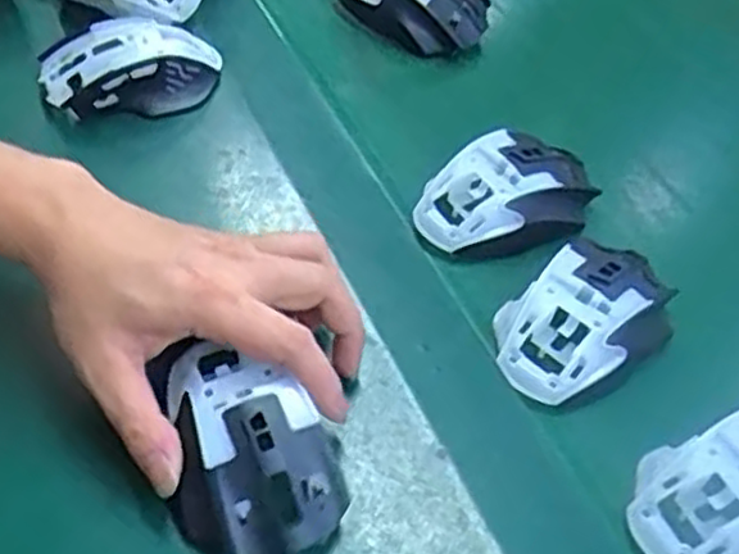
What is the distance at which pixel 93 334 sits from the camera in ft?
1.24

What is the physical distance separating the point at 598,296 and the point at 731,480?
0.11 metres

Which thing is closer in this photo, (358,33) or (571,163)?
(571,163)

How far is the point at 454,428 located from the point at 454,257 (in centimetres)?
11.6

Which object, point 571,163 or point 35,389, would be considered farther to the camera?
point 571,163

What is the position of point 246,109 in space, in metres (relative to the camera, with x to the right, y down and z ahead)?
(-0.081, -0.110, 0.565)

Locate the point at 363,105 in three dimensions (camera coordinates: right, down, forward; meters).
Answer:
(-0.004, -0.117, 0.593)

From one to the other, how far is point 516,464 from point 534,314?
7.9cm

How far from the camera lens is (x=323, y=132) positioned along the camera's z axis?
55.9cm

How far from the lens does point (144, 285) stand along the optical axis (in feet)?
1.23

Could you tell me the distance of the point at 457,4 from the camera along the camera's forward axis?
64.7cm

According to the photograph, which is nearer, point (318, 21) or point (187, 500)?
point (187, 500)

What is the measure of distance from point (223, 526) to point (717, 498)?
0.22 metres

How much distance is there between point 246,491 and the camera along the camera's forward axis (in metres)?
0.36

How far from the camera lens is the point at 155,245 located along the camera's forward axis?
38.8 cm

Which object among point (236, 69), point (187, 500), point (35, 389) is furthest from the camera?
point (236, 69)

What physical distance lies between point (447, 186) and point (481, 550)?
214mm

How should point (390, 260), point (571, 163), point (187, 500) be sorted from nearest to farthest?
point (187, 500) < point (390, 260) < point (571, 163)

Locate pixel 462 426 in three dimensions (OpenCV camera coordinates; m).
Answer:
(0.045, 0.073, 0.430)

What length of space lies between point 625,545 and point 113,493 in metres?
0.23

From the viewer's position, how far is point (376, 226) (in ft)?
1.66

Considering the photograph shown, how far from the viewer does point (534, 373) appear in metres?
0.45

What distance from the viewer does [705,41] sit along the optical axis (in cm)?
69.7
